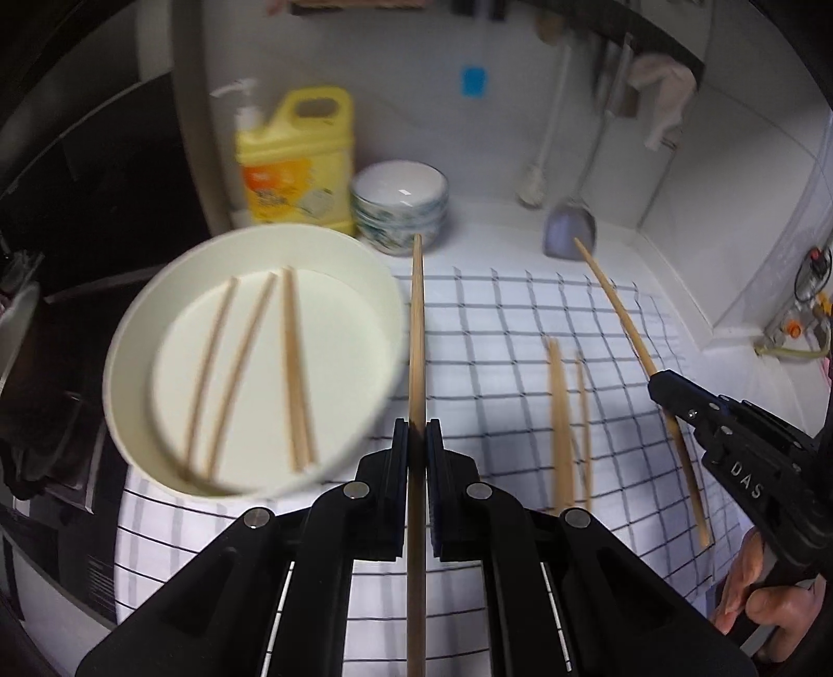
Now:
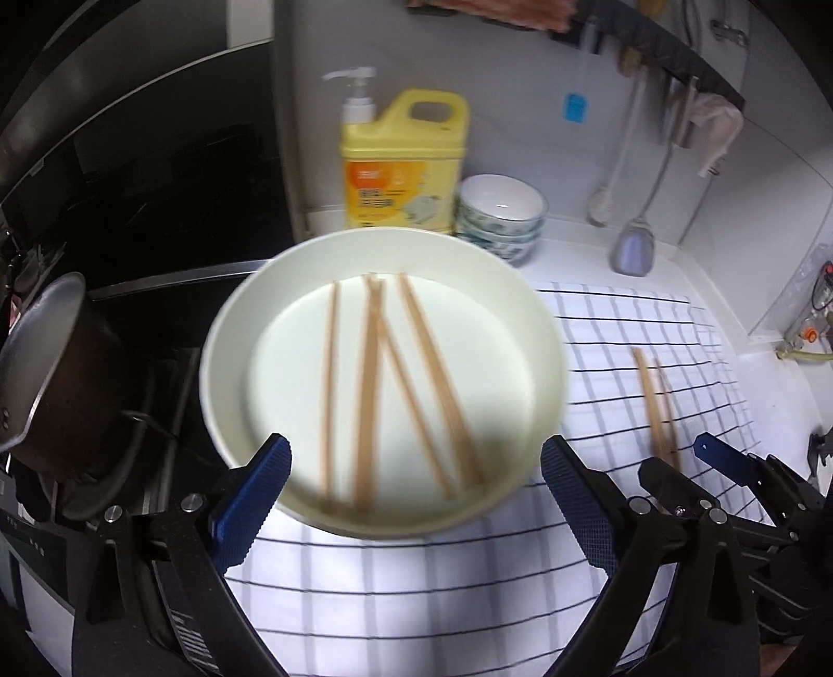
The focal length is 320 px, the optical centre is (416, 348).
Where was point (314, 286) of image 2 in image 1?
[215, 282]
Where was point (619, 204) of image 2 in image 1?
[554, 184]
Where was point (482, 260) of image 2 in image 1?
[352, 250]
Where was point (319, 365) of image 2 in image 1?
[203, 354]
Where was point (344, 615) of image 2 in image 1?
hidden
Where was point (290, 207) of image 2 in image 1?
[204, 211]
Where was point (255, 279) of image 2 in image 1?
[159, 281]
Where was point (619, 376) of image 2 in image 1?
[520, 370]
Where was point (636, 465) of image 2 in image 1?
[525, 473]
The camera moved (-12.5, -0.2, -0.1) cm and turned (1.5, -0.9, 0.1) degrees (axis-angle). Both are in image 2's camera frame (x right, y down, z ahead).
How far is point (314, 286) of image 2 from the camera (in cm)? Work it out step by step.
Same point in image 1: (215, 282)
Lens distortion: too large to triangulate
Depth: about 32.9 cm
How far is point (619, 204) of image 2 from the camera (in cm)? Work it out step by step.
Same point in image 1: (554, 184)
Lens distortion: too large to triangulate
Depth: about 43.3 cm
